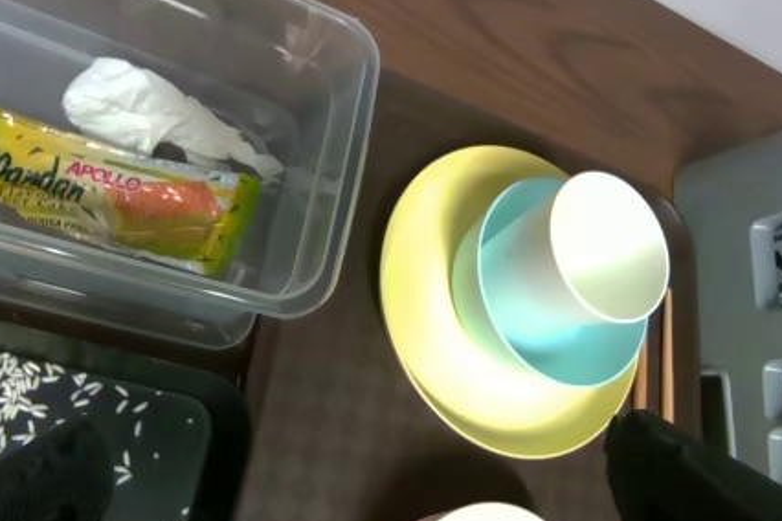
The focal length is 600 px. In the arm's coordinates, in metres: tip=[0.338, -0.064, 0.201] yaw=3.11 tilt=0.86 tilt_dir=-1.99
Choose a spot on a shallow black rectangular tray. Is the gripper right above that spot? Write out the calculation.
Shallow black rectangular tray: at (182, 441)
Spot straight below the gripper: (166, 435)
Error right in the image ≈ 0.008 m
Error up in the image ≈ -0.003 m
Image right, in the arm's axes = (cos(yaw), sin(yaw)) = (cos(3.11), sin(3.11)) = (-1.000, 0.032)
Image up, in the arm's axes = (-sin(yaw), cos(yaw)) = (-0.032, -1.000)
Move = error right * image right + error up * image up = 0.008 * (-1.000, 0.032) + (-0.003) * (-0.032, -1.000) = (-0.008, 0.003) m
Target = tip + move = (0.338, -0.064) + (-0.008, 0.003) = (0.330, -0.061) m
Distance to move = sqrt((-0.008)^2 + 0.003^2) = 0.009 m
Lined up (within 0.02 m)? 0.009 < 0.02, so yes
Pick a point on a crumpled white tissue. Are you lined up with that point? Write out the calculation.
Crumpled white tissue: at (158, 109)
Spot straight below the gripper: (166, 435)
Error right in the image ≈ -0.024 m
Error up in the image ≈ 0.147 m
Image right, in the arm's axes = (cos(yaw), sin(yaw)) = (cos(3.11), sin(3.11)) = (-1.000, 0.032)
Image up, in the arm's axes = (-sin(yaw), cos(yaw)) = (-0.032, -1.000)
Move = error right * image right + error up * image up = -0.024 * (-1.000, 0.032) + 0.147 * (-0.032, -1.000) = (0.019, -0.148) m
Target = tip + move = (0.338, -0.064) + (0.019, -0.148) = (0.357, -0.212) m
Distance to move = sqrt(0.019^2 + (-0.148)^2) = 0.149 m
Lined up (within 0.02 m)? 0.149 >= 0.02, so no
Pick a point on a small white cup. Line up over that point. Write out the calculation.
Small white cup: at (608, 246)
Spot straight below the gripper: (166, 435)
Error right in the image ≈ 0.196 m
Error up in the image ≈ 0.094 m
Image right, in the arm's axes = (cos(yaw), sin(yaw)) = (cos(3.11), sin(3.11)) = (-1.000, 0.032)
Image up, in the arm's axes = (-sin(yaw), cos(yaw)) = (-0.032, -1.000)
Move = error right * image right + error up * image up = 0.196 * (-1.000, 0.032) + 0.094 * (-0.032, -1.000) = (-0.199, -0.088) m
Target = tip + move = (0.338, -0.064) + (-0.199, -0.088) = (0.139, -0.152) m
Distance to move = sqrt((-0.199)^2 + (-0.088)^2) = 0.218 m
Lined up to begin with (within 0.02 m)? 0.218 >= 0.02, so no
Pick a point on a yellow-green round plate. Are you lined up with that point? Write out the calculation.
Yellow-green round plate: at (424, 334)
Spot straight below the gripper: (166, 435)
Error right in the image ≈ 0.133 m
Error up in the image ≈ 0.055 m
Image right, in the arm's axes = (cos(yaw), sin(yaw)) = (cos(3.11), sin(3.11)) = (-1.000, 0.032)
Image up, in the arm's axes = (-sin(yaw), cos(yaw)) = (-0.032, -1.000)
Move = error right * image right + error up * image up = 0.133 * (-1.000, 0.032) + 0.055 * (-0.032, -1.000) = (-0.135, -0.051) m
Target = tip + move = (0.338, -0.064) + (-0.135, -0.051) = (0.203, -0.115) m
Distance to move = sqrt((-0.135)^2 + (-0.051)^2) = 0.144 m
Lined up (within 0.02 m)? 0.144 >= 0.02, so no
